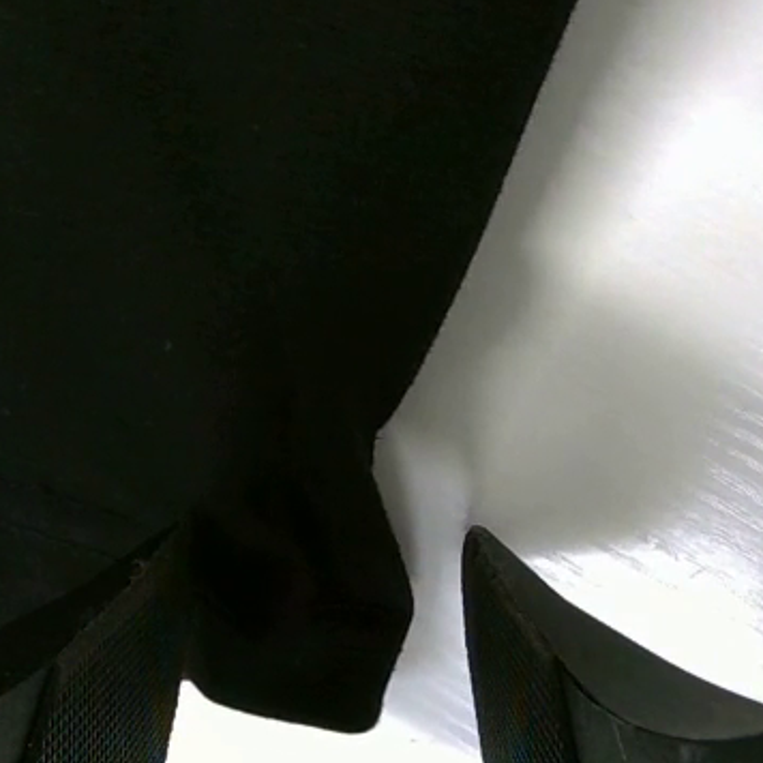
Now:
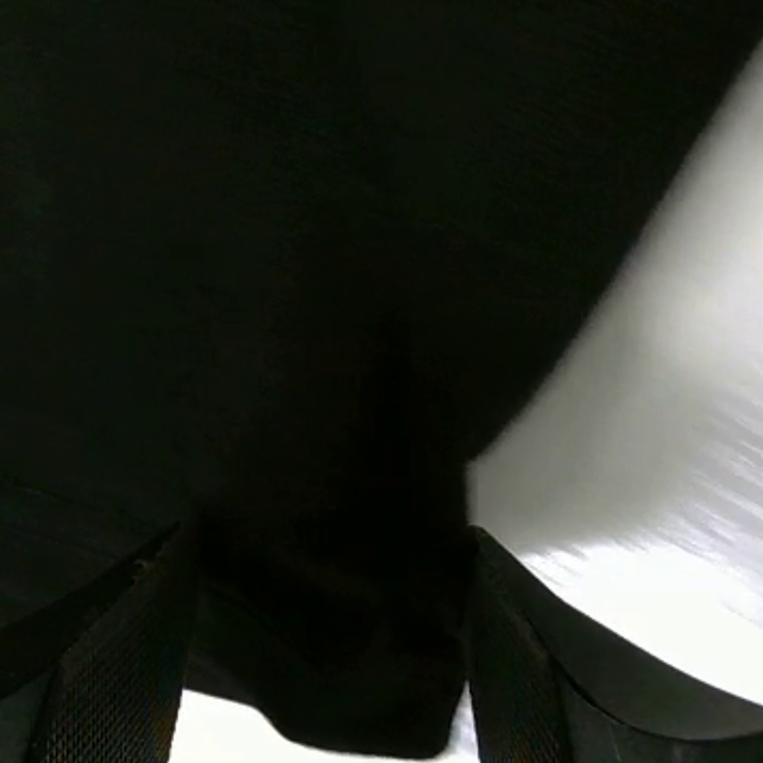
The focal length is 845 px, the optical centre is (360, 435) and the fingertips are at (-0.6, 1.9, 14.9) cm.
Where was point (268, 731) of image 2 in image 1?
[208, 703]
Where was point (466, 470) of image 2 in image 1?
[385, 436]
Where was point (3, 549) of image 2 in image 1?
out of view
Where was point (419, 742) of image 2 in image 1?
[351, 715]
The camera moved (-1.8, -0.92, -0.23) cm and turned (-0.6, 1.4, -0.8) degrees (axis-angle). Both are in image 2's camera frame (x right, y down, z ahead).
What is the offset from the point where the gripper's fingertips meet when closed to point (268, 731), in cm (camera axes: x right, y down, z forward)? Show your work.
In image 1: (208, 703)
Lens distortion: small
Corrected for the turn = (208, 703) rotated by (0.6, -1.4, 0.8) degrees = (183, 692)
Disparity in x = 183 − 268 = -85 px
Pixels from centre = 183 − 360 = -177 px
Depth = (focal length × move right − pixels from centre × move ahead) / disparity = (845 × (-1.8) − (-177) × (-0.23)) / (-85) = (-1521 − 40.71) / (-85) = -1561.71 / (-85) = 18.4 cm
Right of the camera = (x − centre x) × depth / focal length = (268 − 360) × 18.4 / 845 = -2.0 cm
Down from the camera = (y − centre y) × depth / focal length = (731 − 435) × 18.4 / 845 = 6.4 cm
From the fingertips = (right, down, depth) − fingertips = (-2.0, 6.4, 18.4) − (-0.6, 1.9, 14.9) = (-1.4, 4.5, 3.5) cm
Would the fingertips close on that exact spot? no
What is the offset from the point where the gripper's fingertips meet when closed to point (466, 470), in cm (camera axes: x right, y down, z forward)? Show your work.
In image 1: (385, 436)
Lens distortion: small
Corrected for the turn = (385, 436) rotated by (0.6, -1.4, 0.8) degrees = (364, 427)
Disparity in x = 364 − 466 = -102 px
Pixels from centre = 364 − 360 = 4 px
Depth = (focal length × move right − pixels from centre × move ahead) / disparity = (845 × (-1.8) − 4 × (-0.23)) / (-102) = (-1521 − (-0.92)) / (-102) = -1520.08 / (-102) = 14.9 cm
Right of the camera = (x − centre x) × depth / focal length = (466 − 360) × 14.9 / 845 = 1.9 cm
Down from the camera = (y − centre y) × depth / focal length = (470 − 435) × 14.9 / 845 = 0.6 cm
From the fingertips = (right, down, depth) − fingertips = (1.9, 0.6, 14.9) − (-0.6, 1.9, 14.9) = (2.5, -1.3, 0.0) cm
Would the fingertips close on that exact spot? maybe
